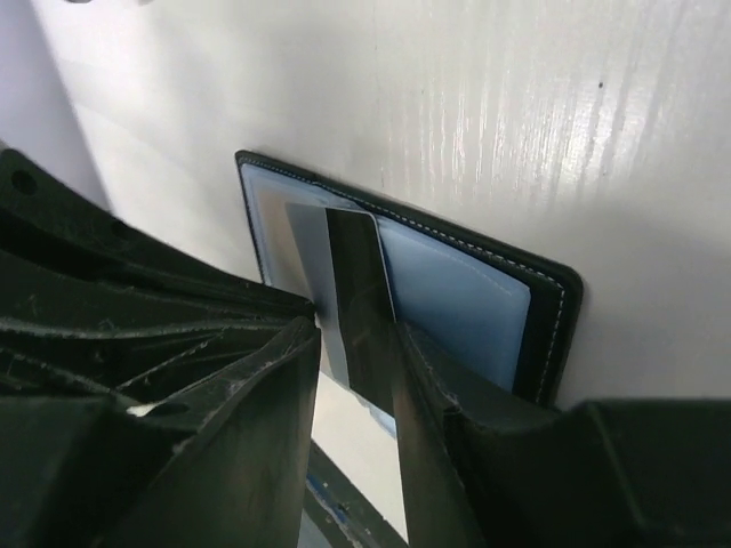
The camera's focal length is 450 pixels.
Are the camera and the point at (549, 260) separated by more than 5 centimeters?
Yes

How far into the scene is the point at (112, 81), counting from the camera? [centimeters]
About 35.1 centimeters.

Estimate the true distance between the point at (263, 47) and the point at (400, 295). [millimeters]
Roughly 103 millimeters in a straight line.

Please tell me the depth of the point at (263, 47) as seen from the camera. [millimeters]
Depth: 162 millimeters.

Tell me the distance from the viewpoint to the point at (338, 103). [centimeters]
Roughly 14.1 centimeters.

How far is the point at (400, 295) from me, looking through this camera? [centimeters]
Around 14.6 centimeters.

